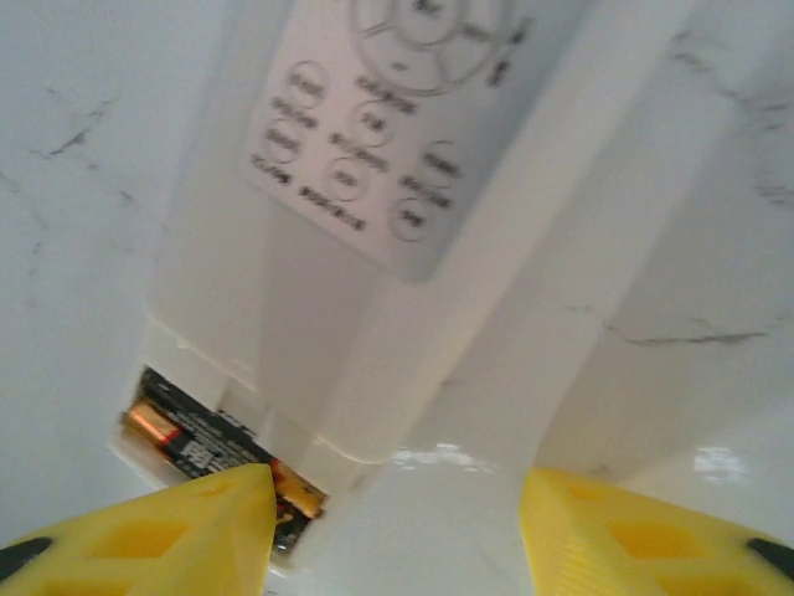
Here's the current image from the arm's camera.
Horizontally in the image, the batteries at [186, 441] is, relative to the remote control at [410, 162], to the left.
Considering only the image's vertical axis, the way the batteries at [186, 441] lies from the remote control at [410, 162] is down.
